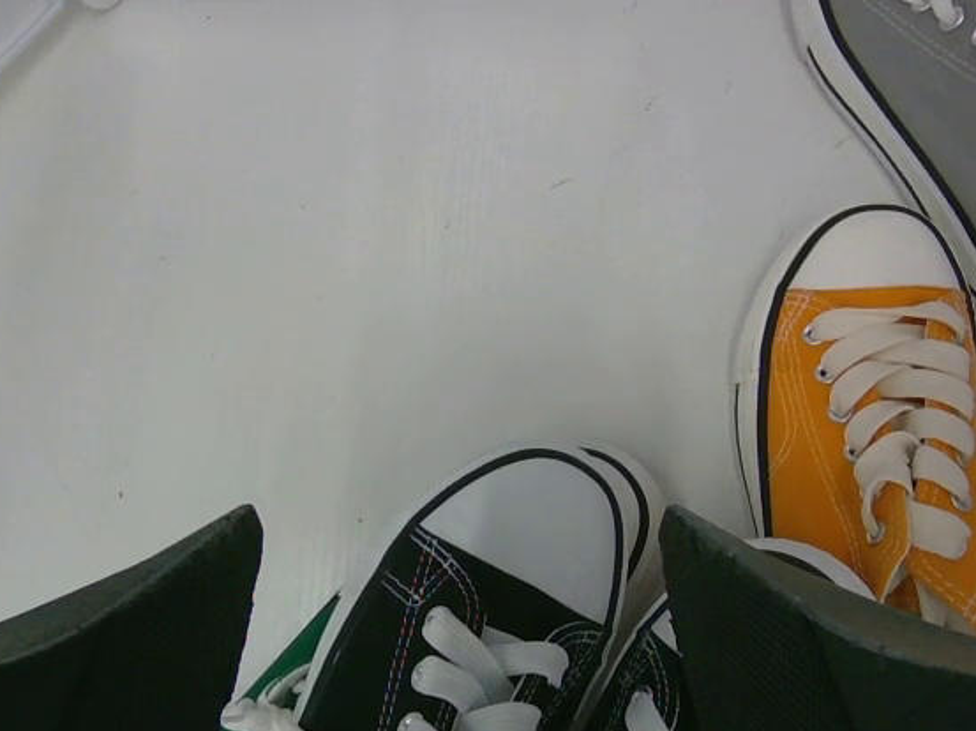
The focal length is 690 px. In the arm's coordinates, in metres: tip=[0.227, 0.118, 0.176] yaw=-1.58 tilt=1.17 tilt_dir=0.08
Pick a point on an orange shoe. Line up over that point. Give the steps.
Orange shoe: pixel (858, 396)
Spot straight below the gripper: (509, 559)
Gap right in the image ~ 0.125 m
Gap up in the image ~ 0.058 m
Image right, in the arm's axes = (cos(yaw), sin(yaw)) = (cos(-1.58), sin(-1.58)) = (-0.009, -1.000)
Image up, in the arm's axes = (-sin(yaw), cos(yaw)) = (1.000, -0.009)
Move = gap right * image right + gap up * image up = 0.125 * (-0.009, -1.000) + 0.058 * (1.000, -0.009) = (0.057, -0.126) m
New position = tip + move = (0.227, 0.118) + (0.057, -0.126) = (0.284, -0.008) m
Distance to move = sqrt(0.057**2 + (-0.126)**2) = 0.138 m
Lined up to begin with (within 0.02 m)? 0.138 >= 0.02, so no
